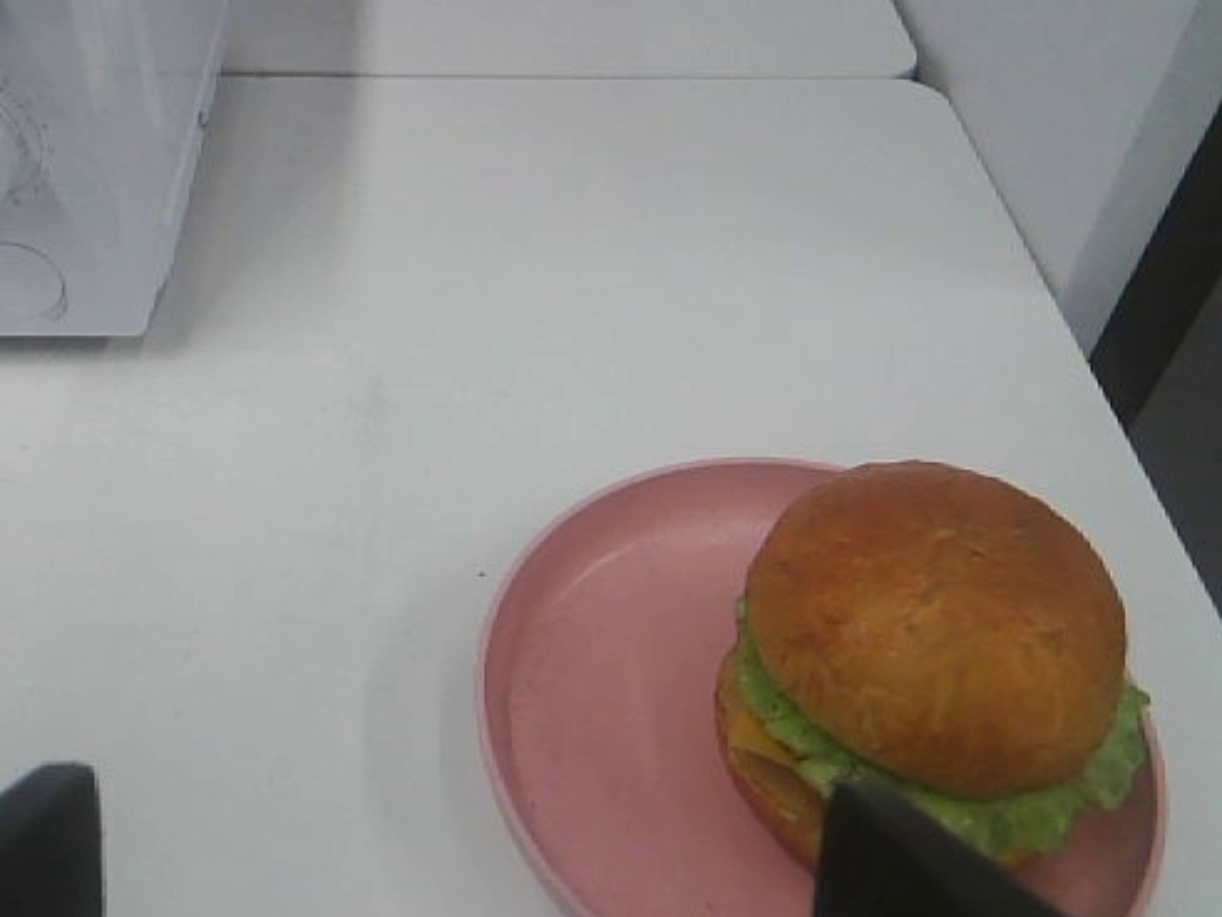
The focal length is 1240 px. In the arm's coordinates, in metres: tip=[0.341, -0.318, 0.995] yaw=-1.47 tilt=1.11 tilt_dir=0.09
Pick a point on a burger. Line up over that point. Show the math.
Burger: at (932, 659)
Where the gripper would land: below the picture
Error right in the picture ≈ 0.125 m
Error up in the picture ≈ 0.135 m
Picture right, in the arm's axes = (cos(yaw), sin(yaw)) = (cos(-1.47), sin(-1.47)) = (0.101, -0.995)
Picture up, in the arm's axes = (-sin(yaw), cos(yaw)) = (0.995, 0.101)
Move = error right * picture right + error up * picture up = 0.125 * (0.101, -0.995) + 0.135 * (0.995, 0.101) = (0.147, -0.111) m
New position = tip + move = (0.341, -0.318) + (0.147, -0.111) = (0.488, -0.429) m
Length of the move = sqrt(0.147^2 + (-0.111)^2) = 0.184 m
Already lined up (within 0.02 m)? 0.184 >= 0.02, so no
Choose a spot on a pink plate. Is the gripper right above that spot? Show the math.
Pink plate: at (622, 729)
Where the gripper would land: below the picture
Error right in the picture ≈ 0.058 m
Error up in the picture ≈ 0.168 m
Picture right, in the arm's axes = (cos(yaw), sin(yaw)) = (cos(-1.47), sin(-1.47)) = (0.101, -0.995)
Picture up, in the arm's axes = (-sin(yaw), cos(yaw)) = (0.995, 0.101)
Move = error right * picture right + error up * picture up = 0.058 * (0.101, -0.995) + 0.168 * (0.995, 0.101) = (0.173, -0.041) m
New position = tip + move = (0.341, -0.318) + (0.173, -0.041) = (0.514, -0.359) m
Length of the move = sqrt(0.173^2 + (-0.041)^2) = 0.178 m
Lined up (within 0.02 m)? 0.178 >= 0.02, so no
